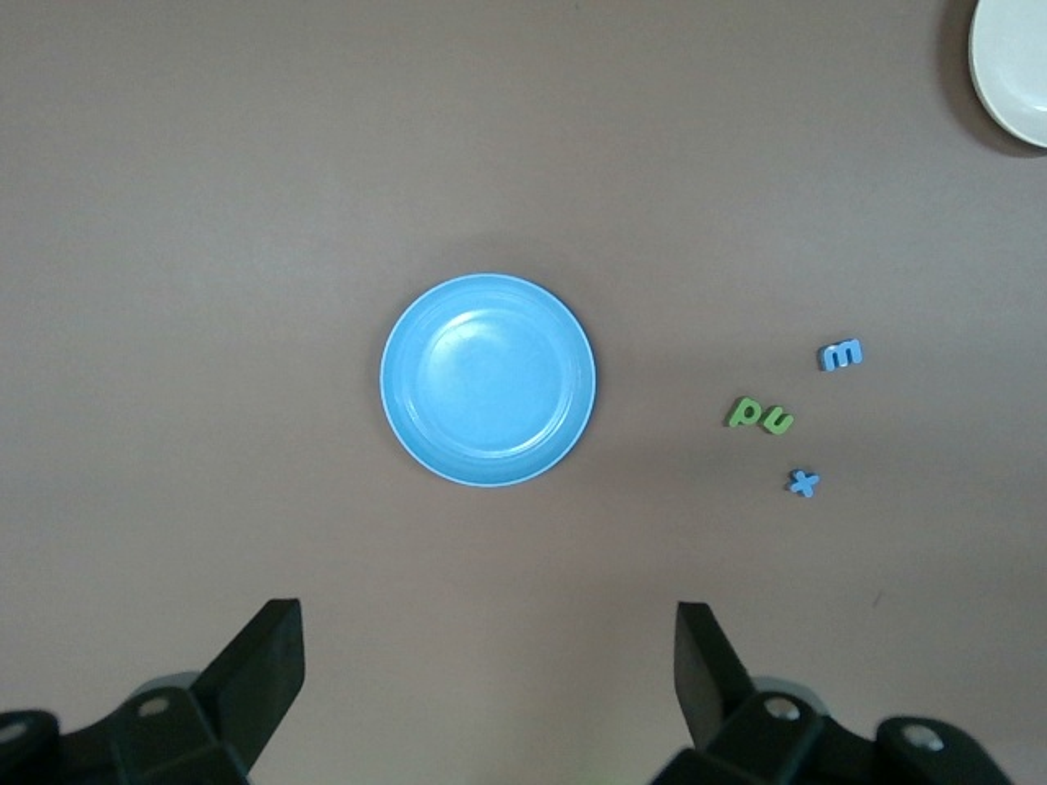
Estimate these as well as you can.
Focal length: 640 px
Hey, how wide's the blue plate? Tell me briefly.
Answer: Approximately 19.8 centimetres.
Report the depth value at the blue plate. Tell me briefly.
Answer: It's 60.7 centimetres away.
